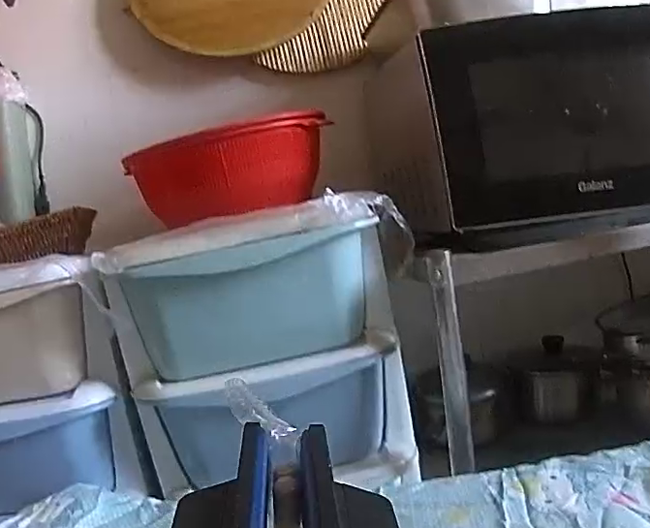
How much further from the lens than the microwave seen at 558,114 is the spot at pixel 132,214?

32.4 centimeters

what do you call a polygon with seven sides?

a seven-sided polygon is called a heptagon.

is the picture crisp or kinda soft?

a bit soft and grainy

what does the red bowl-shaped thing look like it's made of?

plastic

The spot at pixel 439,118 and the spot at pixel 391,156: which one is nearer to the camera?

The spot at pixel 439,118

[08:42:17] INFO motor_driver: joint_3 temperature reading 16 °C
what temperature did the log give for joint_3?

16 °c

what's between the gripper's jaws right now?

it's holding something clear and shiny that looks like crinkled plastic.

